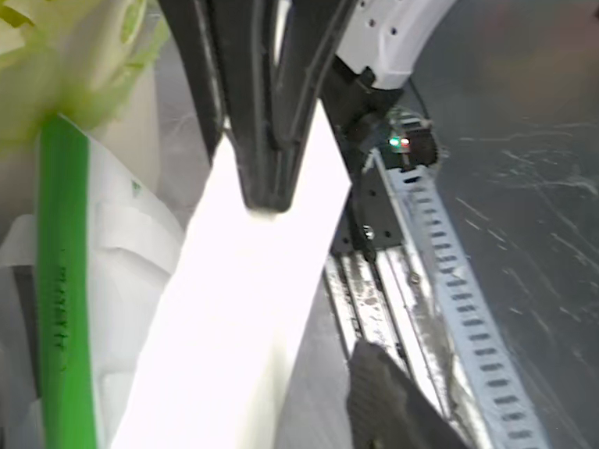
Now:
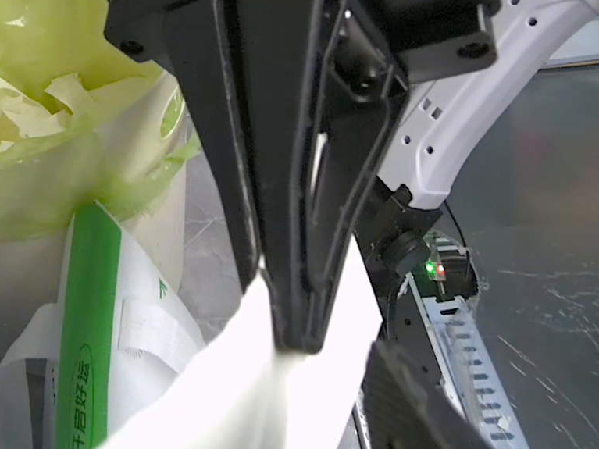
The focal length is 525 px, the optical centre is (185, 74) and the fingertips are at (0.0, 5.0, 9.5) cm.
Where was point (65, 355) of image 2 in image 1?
[43, 261]
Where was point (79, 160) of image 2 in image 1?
[37, 76]
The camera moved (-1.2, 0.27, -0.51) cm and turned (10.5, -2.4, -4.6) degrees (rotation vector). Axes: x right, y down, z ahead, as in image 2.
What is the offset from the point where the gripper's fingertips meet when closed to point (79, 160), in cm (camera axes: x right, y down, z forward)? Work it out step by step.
Match in image 1: (37, 76)
Lens distortion: small
Corrected for the turn = (37, 76) rotated by (-10.5, 2.4, 4.6) degrees = (55, 162)
Shift in x = 55 - 79 = -24 px
Pixels from centre = 55 - 185 = -130 px
Depth = (focal length * move right - pixels from centre * move ahead) / shift = (525 * (-1.2) - (-130) * (-0.51)) / (-24) = (-630 - 66.3) / (-24) = -696.3 / (-24) = 29.0 cm
Right of the camera ≈ -5.8 cm
Down from the camera ≈ 4.4 cm
From the fingertips = (right, down, depth) - fingertips = (-5.8, 4.4, 29.0) - (0.0, 5.0, 9.5) = (-5.8, -0.6, 19.5) cm
Between the fingers? no
